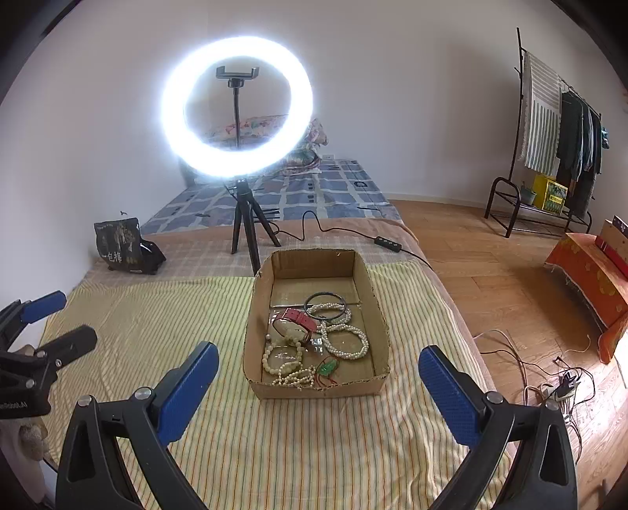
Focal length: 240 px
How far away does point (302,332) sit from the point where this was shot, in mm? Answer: 358 millimeters
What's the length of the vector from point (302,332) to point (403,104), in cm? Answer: 170.5 centimeters
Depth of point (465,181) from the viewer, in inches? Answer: 63.5 inches
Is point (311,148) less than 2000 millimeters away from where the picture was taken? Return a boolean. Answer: true
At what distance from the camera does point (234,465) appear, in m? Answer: 0.206 meters
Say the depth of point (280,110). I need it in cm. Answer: 132.7 centimeters
